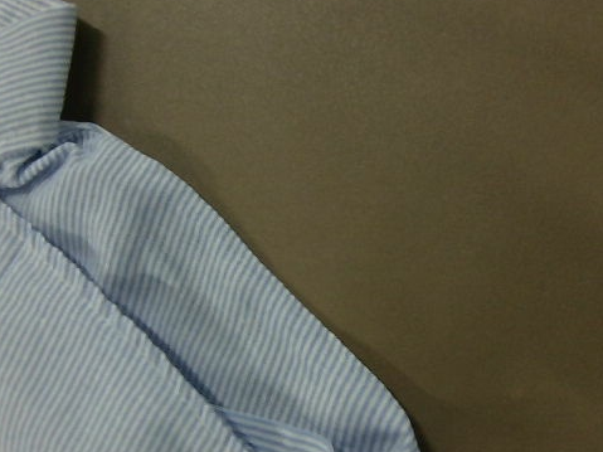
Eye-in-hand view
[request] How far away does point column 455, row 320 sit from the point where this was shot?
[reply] It's 0.155m away.
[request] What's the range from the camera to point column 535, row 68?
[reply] About 0.152m.
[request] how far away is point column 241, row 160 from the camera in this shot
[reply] Its depth is about 0.179m.
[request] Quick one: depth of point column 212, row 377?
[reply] The depth is 0.171m.
